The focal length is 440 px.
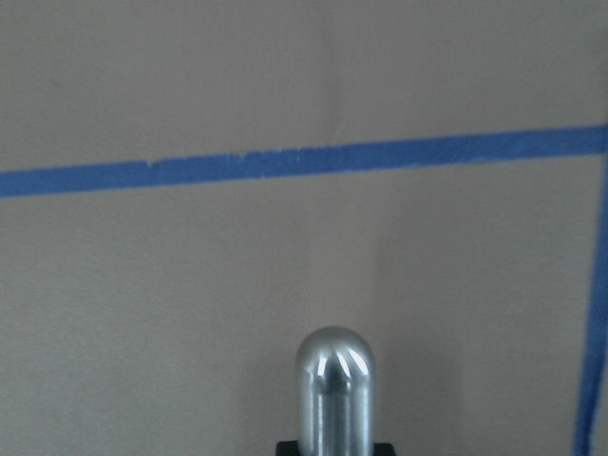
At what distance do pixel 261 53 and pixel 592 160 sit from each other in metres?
0.12

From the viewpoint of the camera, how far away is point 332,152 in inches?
6.23

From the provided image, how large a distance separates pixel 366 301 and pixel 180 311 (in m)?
0.07

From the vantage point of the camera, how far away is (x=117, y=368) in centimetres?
18.7

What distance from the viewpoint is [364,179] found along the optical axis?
0.16 metres

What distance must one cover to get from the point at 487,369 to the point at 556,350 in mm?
28

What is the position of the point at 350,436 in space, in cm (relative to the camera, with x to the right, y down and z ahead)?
(1.5, 6.6, 14.3)

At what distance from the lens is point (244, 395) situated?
18.8 cm

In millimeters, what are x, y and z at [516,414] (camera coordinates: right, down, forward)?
(89, 78, 186)

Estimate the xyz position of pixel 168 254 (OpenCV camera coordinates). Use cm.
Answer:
(-5.3, 0.9, 17.2)

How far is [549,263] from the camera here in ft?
0.55

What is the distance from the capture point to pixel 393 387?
0.604 feet

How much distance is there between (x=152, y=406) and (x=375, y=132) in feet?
0.48

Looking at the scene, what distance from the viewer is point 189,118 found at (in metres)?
0.16

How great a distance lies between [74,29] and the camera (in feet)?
0.49

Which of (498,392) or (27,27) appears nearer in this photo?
(27,27)

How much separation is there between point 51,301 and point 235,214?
86 mm

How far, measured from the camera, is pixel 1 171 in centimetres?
16.5

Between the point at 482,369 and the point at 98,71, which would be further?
the point at 482,369

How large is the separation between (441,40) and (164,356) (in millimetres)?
160
